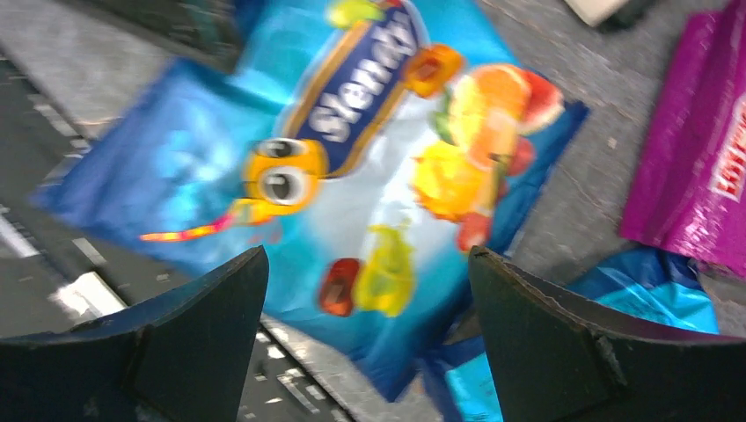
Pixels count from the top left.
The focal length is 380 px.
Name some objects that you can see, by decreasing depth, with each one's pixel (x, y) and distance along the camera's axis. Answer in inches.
- blue candy bag: [651, 284], 8.1 in
- magenta candy bag: [687, 188], 7.3 in
- blue candy bag: [368, 146], 6.5 in

